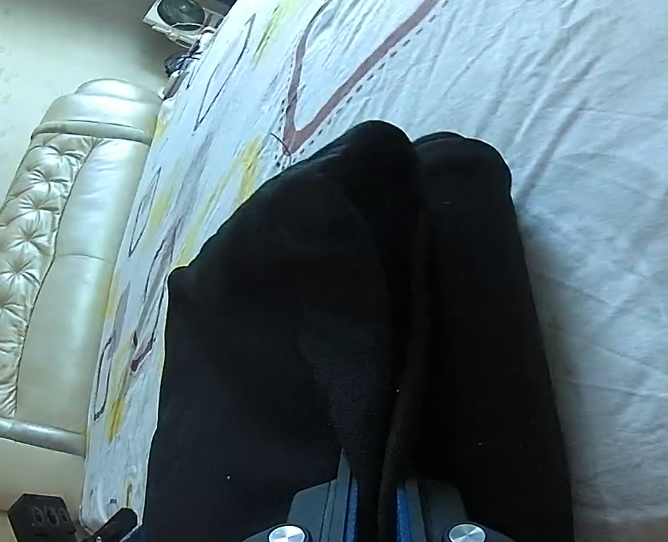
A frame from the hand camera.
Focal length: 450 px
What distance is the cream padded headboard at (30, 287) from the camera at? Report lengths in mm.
1284 mm
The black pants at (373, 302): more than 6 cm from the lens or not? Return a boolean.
True
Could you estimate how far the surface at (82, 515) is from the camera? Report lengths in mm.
995 mm
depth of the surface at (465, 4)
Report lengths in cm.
21.9 cm
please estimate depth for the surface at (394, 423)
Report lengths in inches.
3.8 in
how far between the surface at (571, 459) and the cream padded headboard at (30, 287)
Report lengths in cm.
162.2 cm
